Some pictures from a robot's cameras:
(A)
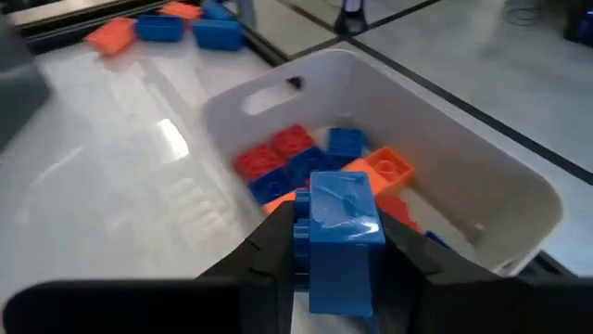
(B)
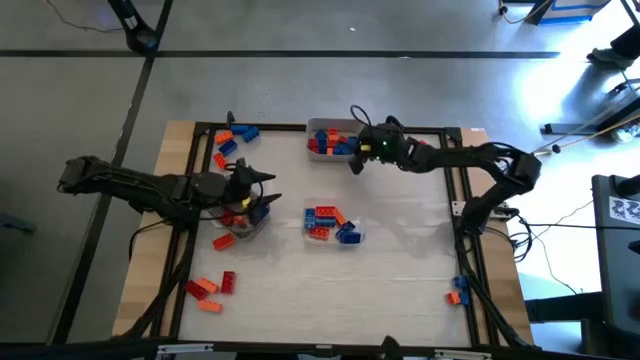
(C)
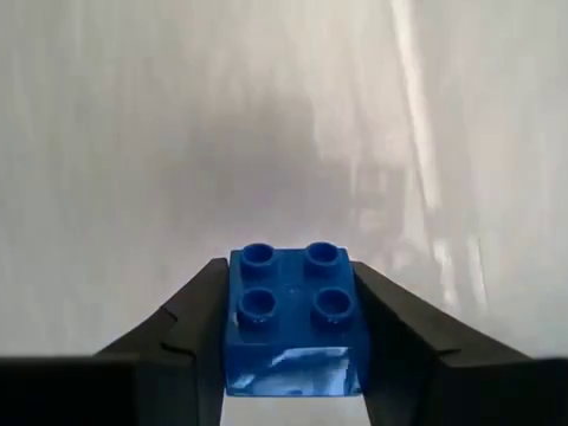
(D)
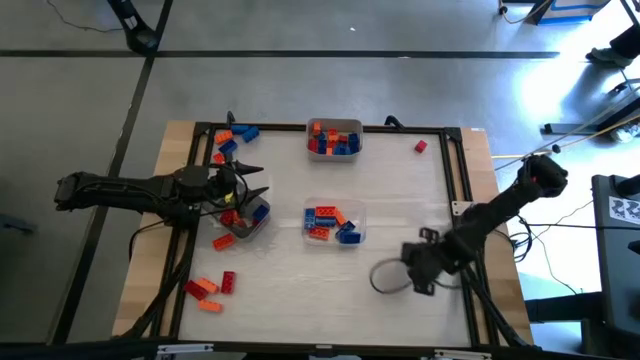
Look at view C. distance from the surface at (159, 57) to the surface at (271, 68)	0.04m
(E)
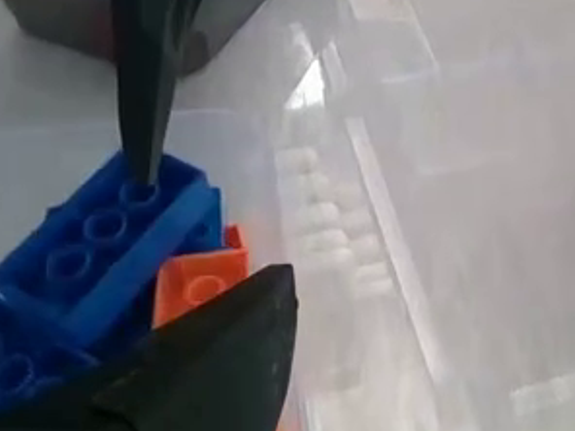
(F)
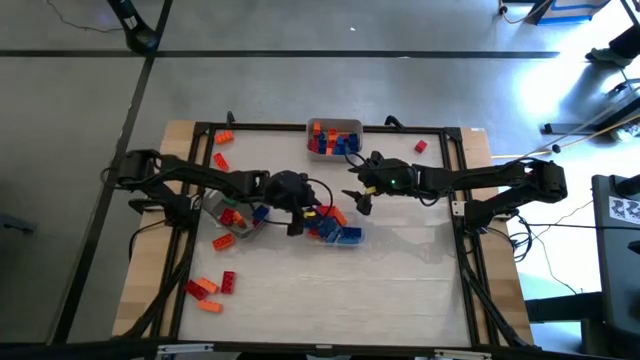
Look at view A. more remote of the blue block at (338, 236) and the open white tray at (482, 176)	The open white tray
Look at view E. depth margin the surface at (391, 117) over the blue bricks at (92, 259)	0.13m
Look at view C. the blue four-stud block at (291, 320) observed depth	0.08m
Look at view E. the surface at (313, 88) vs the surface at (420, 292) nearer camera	The surface at (420, 292)
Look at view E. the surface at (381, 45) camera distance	0.38m
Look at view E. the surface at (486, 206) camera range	0.30m
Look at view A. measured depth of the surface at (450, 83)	1.73m
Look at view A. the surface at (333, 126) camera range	0.29m
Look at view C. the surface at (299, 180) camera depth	0.16m
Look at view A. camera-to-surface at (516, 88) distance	1.68m
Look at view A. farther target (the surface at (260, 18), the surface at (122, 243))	The surface at (260, 18)
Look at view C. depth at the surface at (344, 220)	0.16m
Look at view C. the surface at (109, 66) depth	0.15m
